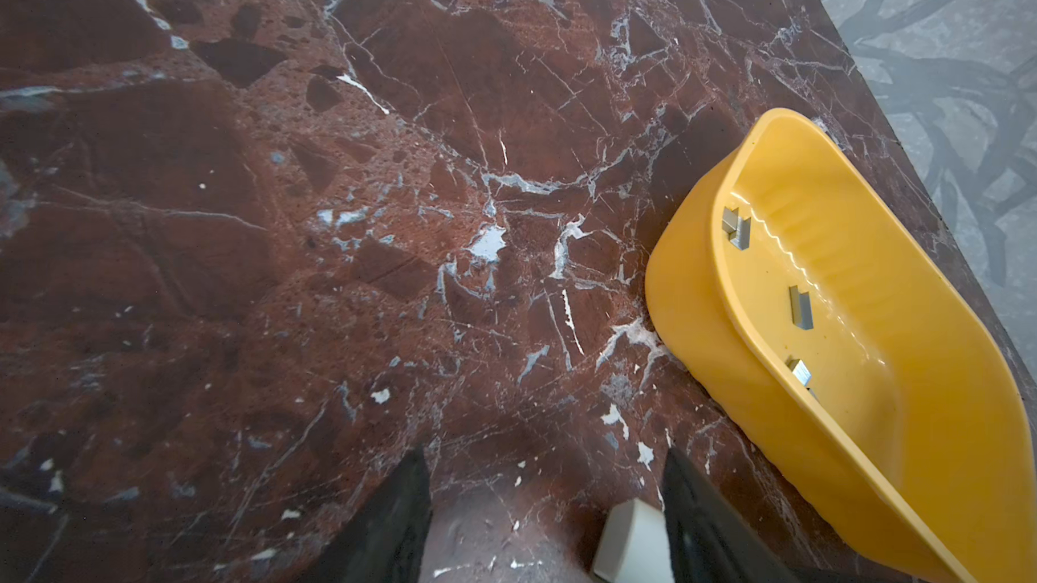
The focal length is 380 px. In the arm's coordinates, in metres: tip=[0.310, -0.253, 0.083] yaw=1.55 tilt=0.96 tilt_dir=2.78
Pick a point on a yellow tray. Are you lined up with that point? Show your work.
Yellow tray: pixel (699, 297)
Going straight down, the gripper lands at: (463, 458)
Error right in the image ~ 0.092 m
Error up in the image ~ 0.061 m
Image right, in the arm's axes = (cos(yaw), sin(yaw)) = (cos(1.55), sin(1.55)) = (0.021, 1.000)
Image up, in the arm's axes = (-sin(yaw), cos(yaw)) = (-1.000, 0.021)
Move = error right * image right + error up * image up = 0.092 * (0.021, 1.000) + 0.061 * (-1.000, 0.021) = (-0.059, 0.093) m
Target = tip + move = (0.310, -0.253) + (-0.059, 0.093) = (0.251, -0.160) m
Distance to move = sqrt((-0.059)**2 + 0.093**2) = 0.110 m
Lined up (within 0.02 m)? 0.110 >= 0.02, so no
